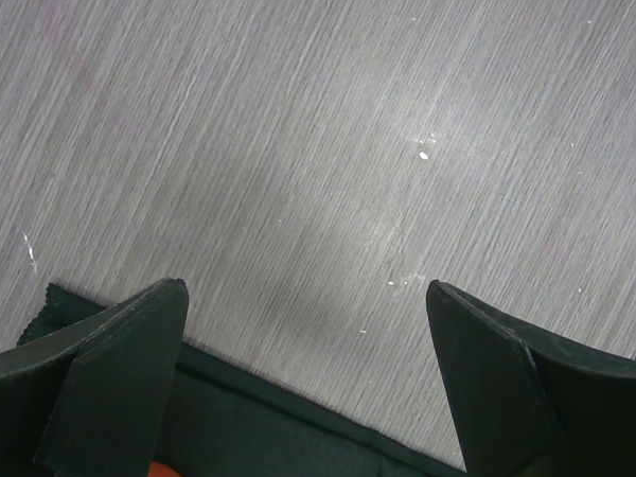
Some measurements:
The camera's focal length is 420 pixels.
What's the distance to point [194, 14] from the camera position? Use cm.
Relative to the camera, point [194, 14] sits at a depth of 23.9 centimetres.
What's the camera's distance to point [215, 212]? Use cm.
The scene depth at point [215, 212] is 24.7 centimetres.
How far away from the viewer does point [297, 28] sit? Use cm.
Point [297, 28] has a depth from the camera of 24.4 centimetres.
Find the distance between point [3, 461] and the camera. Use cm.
Looking through the camera, point [3, 461] is about 6.3 centimetres away.
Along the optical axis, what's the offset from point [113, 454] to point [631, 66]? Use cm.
The depth of point [631, 66] exceeds that of point [113, 454] by 16.7 centimetres.
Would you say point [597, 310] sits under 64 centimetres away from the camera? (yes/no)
yes
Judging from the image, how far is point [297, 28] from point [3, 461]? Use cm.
The distance separating point [297, 28] and point [3, 461] is roughly 24.3 centimetres.
